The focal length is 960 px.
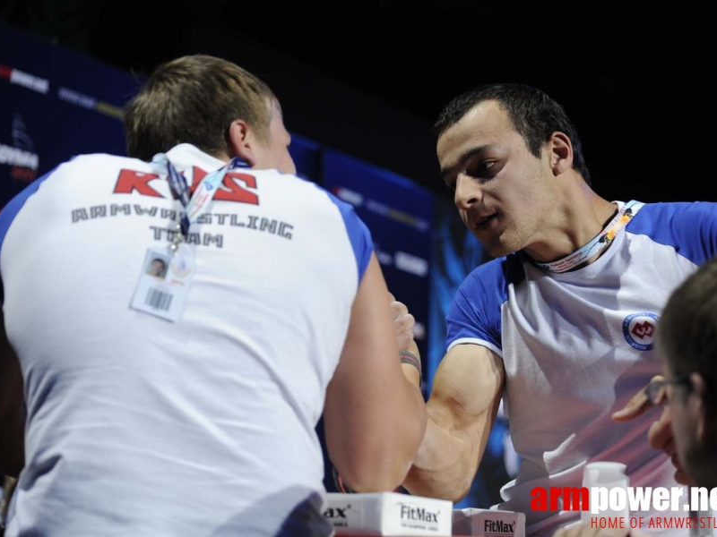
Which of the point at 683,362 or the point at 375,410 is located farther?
the point at 375,410

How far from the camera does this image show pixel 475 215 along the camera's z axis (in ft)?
7.45

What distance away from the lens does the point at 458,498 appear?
2.13 m

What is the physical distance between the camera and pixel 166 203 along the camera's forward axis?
48.7 inches

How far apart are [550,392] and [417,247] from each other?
120 inches

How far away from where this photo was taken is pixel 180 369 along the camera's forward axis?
1.15 meters

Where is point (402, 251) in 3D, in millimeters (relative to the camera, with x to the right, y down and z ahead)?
(236, -88, 5086)

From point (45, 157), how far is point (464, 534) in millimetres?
2577

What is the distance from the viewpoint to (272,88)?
506 centimetres

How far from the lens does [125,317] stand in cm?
116

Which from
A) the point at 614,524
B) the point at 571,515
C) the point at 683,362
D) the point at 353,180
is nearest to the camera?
the point at 683,362

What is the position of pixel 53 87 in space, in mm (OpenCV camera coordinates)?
(-1179, -701, 3672)

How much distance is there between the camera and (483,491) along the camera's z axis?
5.08 metres

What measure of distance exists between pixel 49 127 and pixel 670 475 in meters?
2.61

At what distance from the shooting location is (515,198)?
7.46 feet

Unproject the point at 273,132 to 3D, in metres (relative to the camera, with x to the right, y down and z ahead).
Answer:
(-0.13, -0.21, 1.49)

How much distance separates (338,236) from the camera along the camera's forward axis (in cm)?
128

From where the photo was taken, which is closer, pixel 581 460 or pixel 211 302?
pixel 211 302

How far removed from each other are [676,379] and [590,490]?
377 millimetres

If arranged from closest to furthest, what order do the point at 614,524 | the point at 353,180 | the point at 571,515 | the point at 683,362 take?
the point at 683,362 → the point at 614,524 → the point at 571,515 → the point at 353,180

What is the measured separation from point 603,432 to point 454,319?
450mm

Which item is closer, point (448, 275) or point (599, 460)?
point (599, 460)

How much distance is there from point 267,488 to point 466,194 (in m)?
1.26
